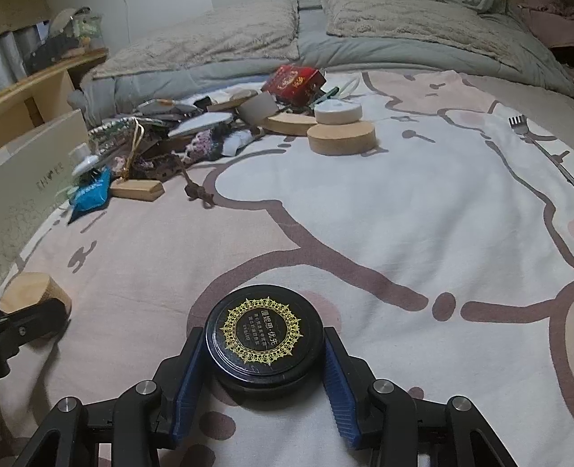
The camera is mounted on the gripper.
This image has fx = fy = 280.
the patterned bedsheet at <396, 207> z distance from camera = 16.7 cm
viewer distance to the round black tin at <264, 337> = 9.9 cm
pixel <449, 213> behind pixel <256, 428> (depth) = 7.3 cm
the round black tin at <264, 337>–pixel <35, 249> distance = 29.6 cm
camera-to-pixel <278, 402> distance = 9.0 cm
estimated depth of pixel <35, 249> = 21.4 cm
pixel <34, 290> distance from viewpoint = 12.0 cm
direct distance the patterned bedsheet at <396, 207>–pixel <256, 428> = 14.7 cm
